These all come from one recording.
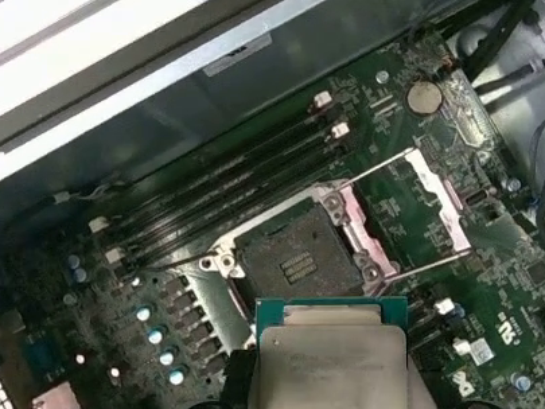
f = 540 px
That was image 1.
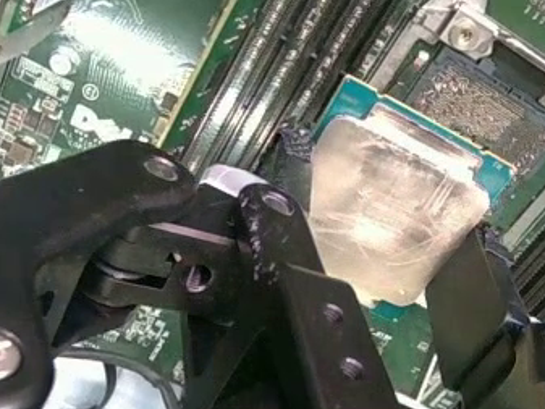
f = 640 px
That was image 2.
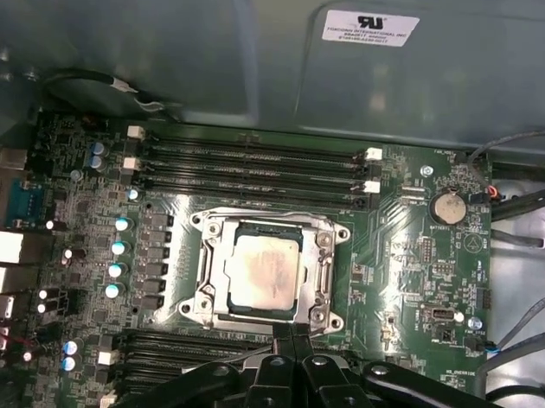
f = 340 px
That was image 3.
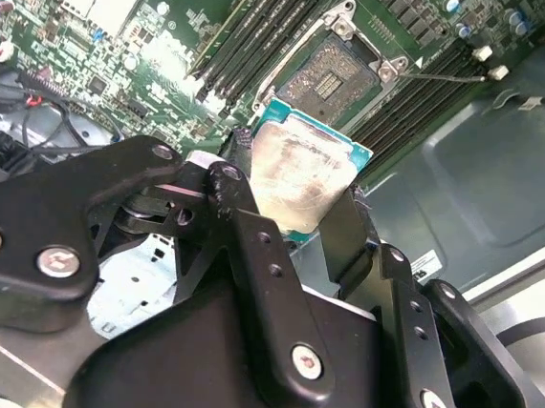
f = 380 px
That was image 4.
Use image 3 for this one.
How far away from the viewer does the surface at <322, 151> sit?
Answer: That's 22.3 centimetres.
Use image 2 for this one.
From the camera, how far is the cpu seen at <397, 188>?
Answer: It's roughly 14.1 centimetres from the lens.
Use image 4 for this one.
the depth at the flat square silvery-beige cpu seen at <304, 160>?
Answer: Looks like 14.2 centimetres.
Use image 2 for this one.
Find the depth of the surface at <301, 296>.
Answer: Estimated at 8.6 centimetres.
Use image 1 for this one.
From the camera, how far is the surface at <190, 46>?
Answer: Approximately 17.2 centimetres.
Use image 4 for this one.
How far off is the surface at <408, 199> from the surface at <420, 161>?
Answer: My estimate is 3.5 centimetres.
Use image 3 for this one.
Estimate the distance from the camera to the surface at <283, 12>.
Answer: That's 11.5 centimetres.
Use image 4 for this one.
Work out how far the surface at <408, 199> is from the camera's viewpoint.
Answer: It's about 28.6 centimetres away.
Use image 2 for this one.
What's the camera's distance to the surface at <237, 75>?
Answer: 19.9 centimetres, roughly.
